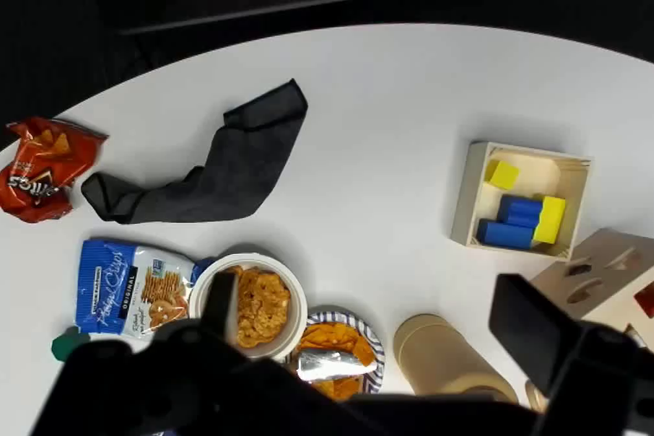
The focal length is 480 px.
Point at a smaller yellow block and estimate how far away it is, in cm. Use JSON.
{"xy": [503, 175], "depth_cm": 61.9}
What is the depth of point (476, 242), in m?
0.62
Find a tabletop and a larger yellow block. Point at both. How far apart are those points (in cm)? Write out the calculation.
Tabletop: pixel (373, 130), depth ≈ 64.6 cm
Larger yellow block: pixel (549, 220), depth ≈ 62.1 cm
Gap across the image ≈ 25.6 cm
Depth gap = 64.6 - 62.1 = 2.5 cm
Distance = √(gap across the image² + depth gap²) = √(25.6² + 2.5²) = 25.7 cm
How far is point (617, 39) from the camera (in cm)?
133.4
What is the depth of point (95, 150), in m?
0.66
